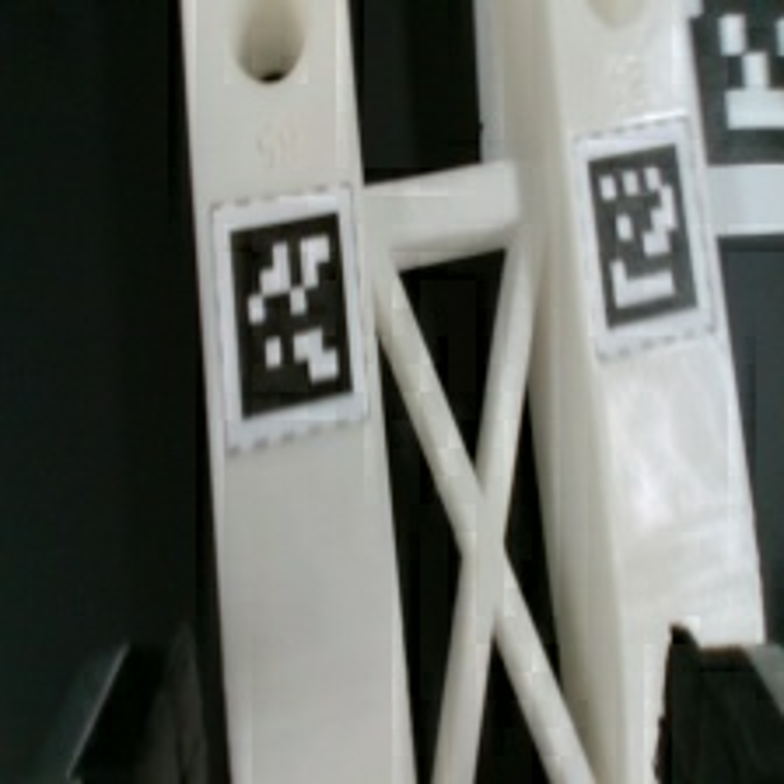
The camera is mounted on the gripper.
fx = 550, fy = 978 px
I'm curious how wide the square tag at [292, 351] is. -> 2.3 centimetres.
